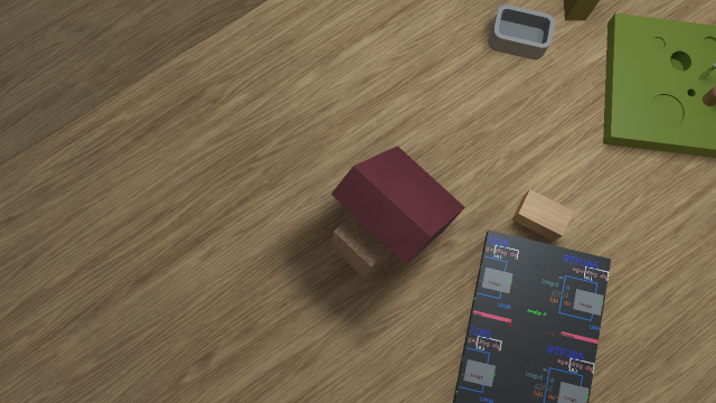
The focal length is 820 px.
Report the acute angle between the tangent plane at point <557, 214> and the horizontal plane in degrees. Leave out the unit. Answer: 0
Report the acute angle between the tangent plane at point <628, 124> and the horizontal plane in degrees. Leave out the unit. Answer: 0
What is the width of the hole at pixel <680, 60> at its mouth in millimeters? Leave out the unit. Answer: 29
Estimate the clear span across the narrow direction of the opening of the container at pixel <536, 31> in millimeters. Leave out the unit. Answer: 38
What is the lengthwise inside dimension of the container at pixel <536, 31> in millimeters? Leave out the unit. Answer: 66
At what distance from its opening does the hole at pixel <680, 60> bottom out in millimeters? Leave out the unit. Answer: 25
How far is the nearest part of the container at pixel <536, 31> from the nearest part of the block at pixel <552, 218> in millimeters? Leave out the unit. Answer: 194
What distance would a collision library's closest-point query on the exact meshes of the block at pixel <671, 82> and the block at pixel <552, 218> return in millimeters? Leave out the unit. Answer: 116
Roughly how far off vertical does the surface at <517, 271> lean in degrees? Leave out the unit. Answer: 90
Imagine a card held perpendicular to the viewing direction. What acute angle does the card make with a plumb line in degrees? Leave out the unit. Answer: 75
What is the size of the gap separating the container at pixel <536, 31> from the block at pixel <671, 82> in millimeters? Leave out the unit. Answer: 84
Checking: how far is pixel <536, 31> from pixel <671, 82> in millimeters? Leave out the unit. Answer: 190
